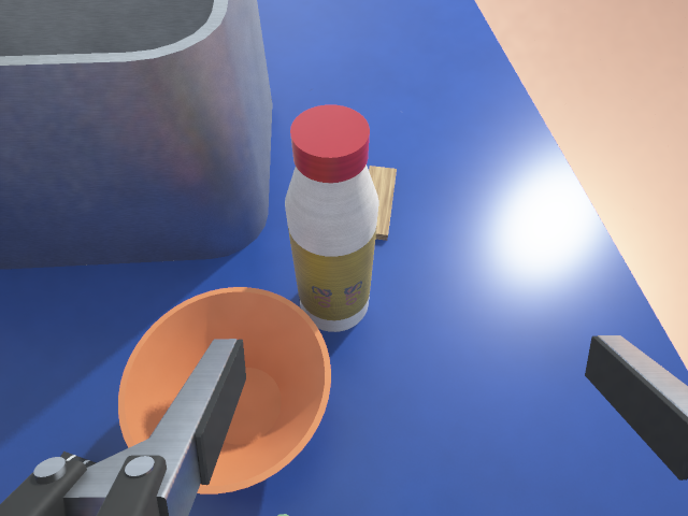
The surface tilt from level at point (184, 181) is 90 degrees.
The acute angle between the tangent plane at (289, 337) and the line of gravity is 30 degrees.
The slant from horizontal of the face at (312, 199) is 73 degrees.
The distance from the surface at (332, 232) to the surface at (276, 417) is 106 mm.
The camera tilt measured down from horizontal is 56 degrees.
